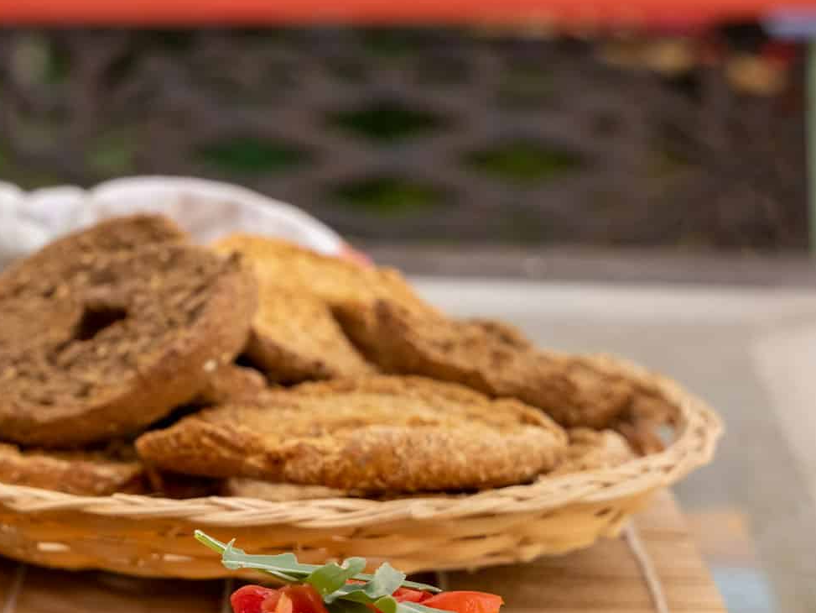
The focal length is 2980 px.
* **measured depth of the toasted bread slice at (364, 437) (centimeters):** 85.5
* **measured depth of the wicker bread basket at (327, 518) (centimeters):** 83.0
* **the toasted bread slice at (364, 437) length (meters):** 0.124
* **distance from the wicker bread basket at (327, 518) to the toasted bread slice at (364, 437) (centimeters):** 3.6
